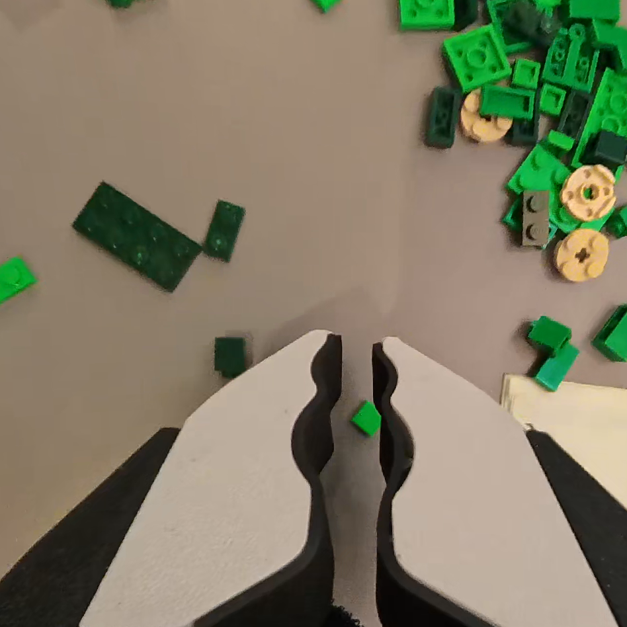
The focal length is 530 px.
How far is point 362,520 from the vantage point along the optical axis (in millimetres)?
157

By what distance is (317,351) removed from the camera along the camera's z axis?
11.6 centimetres

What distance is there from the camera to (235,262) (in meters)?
0.16

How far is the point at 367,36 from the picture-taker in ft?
0.56

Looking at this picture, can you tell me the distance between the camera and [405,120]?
0.17 m

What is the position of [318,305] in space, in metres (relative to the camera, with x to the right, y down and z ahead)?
(0.003, -0.001, 0.163)

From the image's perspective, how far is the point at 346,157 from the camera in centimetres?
16.8

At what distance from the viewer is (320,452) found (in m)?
0.10

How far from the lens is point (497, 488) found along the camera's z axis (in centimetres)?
7.8

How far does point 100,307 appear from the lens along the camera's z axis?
0.16 m
